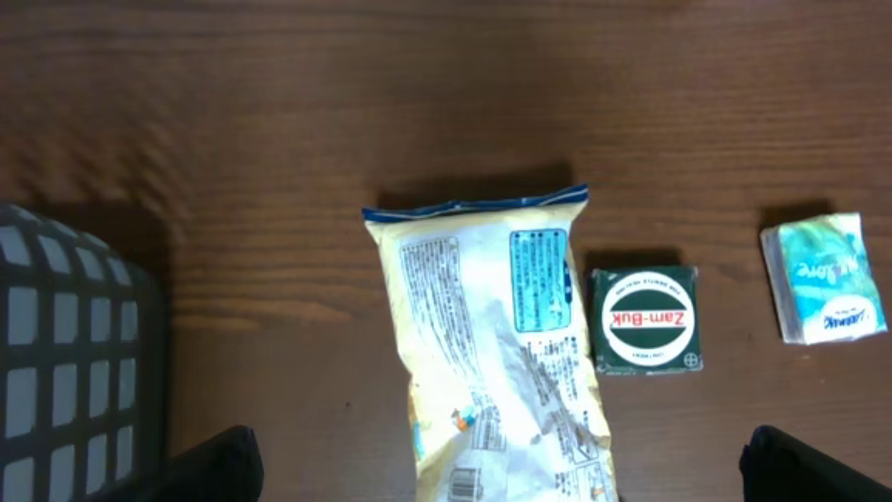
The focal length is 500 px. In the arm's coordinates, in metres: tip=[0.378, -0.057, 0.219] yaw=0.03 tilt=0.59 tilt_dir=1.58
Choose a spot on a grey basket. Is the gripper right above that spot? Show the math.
Grey basket: at (81, 300)
Spot straight below the gripper: (490, 384)
Error right in the picture ≈ -0.193 m
Error up in the picture ≈ 0.040 m
Picture right, in the arm's axes = (cos(yaw), sin(yaw)) = (cos(0.03), sin(0.03)) = (1.000, 0.030)
Picture up, in the arm's axes = (-sin(yaw), cos(yaw)) = (-0.030, 1.000)
Move = error right × picture right + error up × picture up = -0.193 × (1.000, 0.030) + 0.040 × (-0.030, 1.000) = (-0.194, 0.034) m
Target = tip + move = (0.378, -0.057) + (-0.194, 0.034) = (0.184, -0.023) m
Length of the move = √((-0.194)² + 0.034²) = 0.197 m
Lined up (within 0.02 m)? 0.197 ≥ 0.02, so no
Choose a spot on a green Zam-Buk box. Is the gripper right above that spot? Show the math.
Green Zam-Buk box: at (645, 318)
Spot straight below the gripper: (490, 384)
Error right in the picture ≈ 0.092 m
Error up in the picture ≈ 0.037 m
Picture right, in the arm's axes = (cos(yaw), sin(yaw)) = (cos(0.03), sin(0.03)) = (1.000, 0.030)
Picture up, in the arm's axes = (-sin(yaw), cos(yaw)) = (-0.030, 1.000)
Move = error right × picture right + error up × picture up = 0.092 × (1.000, 0.030) + 0.037 × (-0.030, 1.000) = (0.091, 0.040) m
Target = tip + move = (0.378, -0.057) + (0.091, 0.040) = (0.469, -0.017) m
Length of the move = √(0.091² + 0.040²) = 0.099 m
Lined up (within 0.02 m)? 0.099 ≥ 0.02, so no
